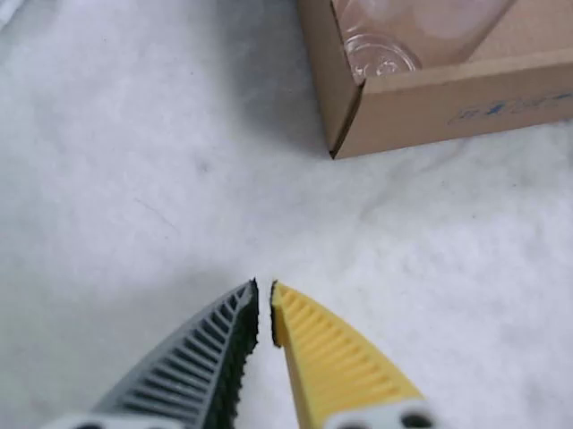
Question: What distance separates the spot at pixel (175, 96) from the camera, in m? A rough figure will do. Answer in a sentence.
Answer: Measured from the camera, the spot at pixel (175, 96) is 0.16m away.

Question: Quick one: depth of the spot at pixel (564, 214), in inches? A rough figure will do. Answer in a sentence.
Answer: The spot at pixel (564, 214) is at a depth of 6in.

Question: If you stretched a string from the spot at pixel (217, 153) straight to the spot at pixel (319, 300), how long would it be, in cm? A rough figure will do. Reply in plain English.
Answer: Straight-line distance, the spot at pixel (217, 153) to the spot at pixel (319, 300): 7cm.

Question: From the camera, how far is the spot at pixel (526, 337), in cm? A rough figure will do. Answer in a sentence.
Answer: The distance from the camera to the spot at pixel (526, 337) is 15cm.

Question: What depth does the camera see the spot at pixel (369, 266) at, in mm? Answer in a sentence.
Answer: Along the camera's viewing axis, the spot at pixel (369, 266) is 150mm out.

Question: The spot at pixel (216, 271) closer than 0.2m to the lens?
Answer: yes

